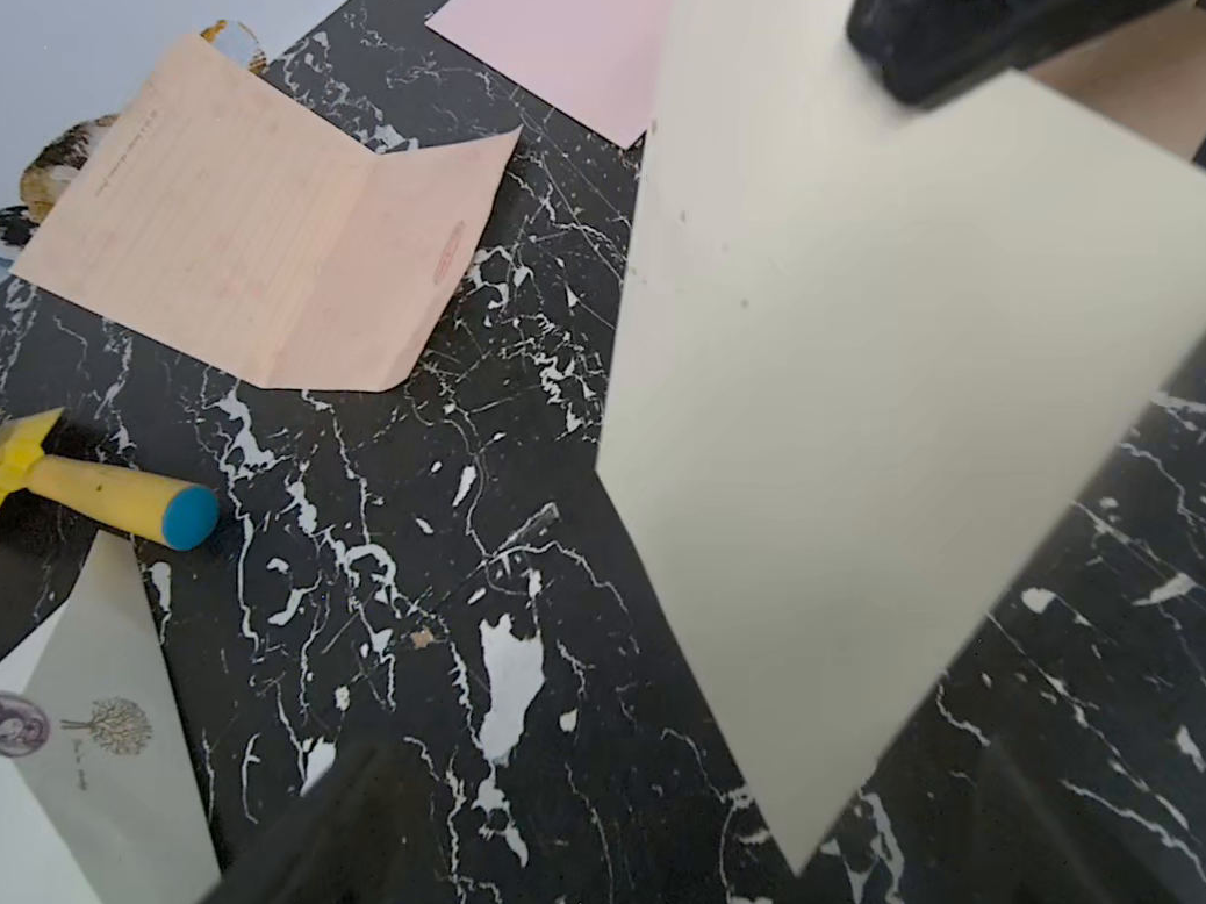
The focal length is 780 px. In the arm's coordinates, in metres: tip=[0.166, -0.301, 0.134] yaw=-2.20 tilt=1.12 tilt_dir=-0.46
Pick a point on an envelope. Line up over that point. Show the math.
Envelope: pixel (57, 810)
Spot straight below the gripper: (854, 864)
Gap right in the image ≈ -0.233 m
Gap up in the image ≈ 0.016 m
Image right, in the arm's axes = (cos(yaw), sin(yaw)) = (cos(-2.20), sin(-2.20)) = (-0.589, -0.808)
Image up, in the arm's axes = (-sin(yaw), cos(yaw)) = (0.808, -0.589)
Move = gap right · image right + gap up · image up = -0.233 · (-0.589, -0.808) + 0.016 · (0.808, -0.589) = (0.150, 0.179) m
Goal = tip + move = (0.166, -0.301) + (0.150, 0.179) = (0.316, -0.122) m
Length of the move = √(0.150² + 0.179²) = 0.234 m
Lined up to begin with (within 0.02 m)? 0.234 ≥ 0.02, so no
